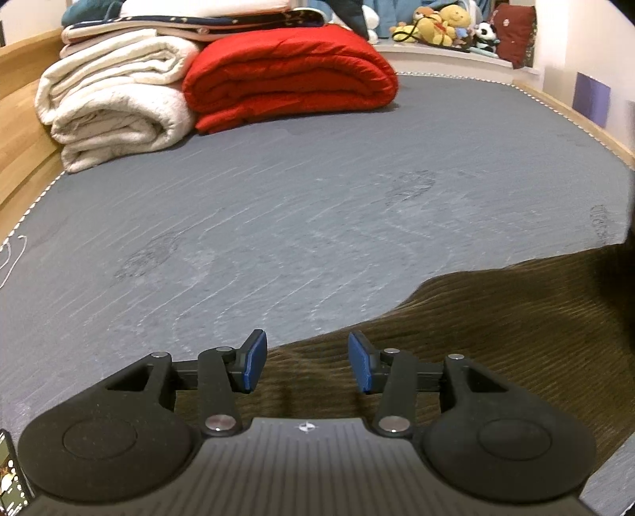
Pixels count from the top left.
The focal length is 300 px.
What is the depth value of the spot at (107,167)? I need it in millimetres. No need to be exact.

738 mm from the camera.

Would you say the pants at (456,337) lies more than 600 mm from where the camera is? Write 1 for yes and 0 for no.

0

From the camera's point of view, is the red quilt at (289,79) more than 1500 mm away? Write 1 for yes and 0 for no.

0

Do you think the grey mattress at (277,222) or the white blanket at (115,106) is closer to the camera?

Going with the grey mattress.

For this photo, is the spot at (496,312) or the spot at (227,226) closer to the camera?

The spot at (496,312) is in front.

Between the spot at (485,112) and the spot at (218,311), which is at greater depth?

The more distant is the spot at (485,112).

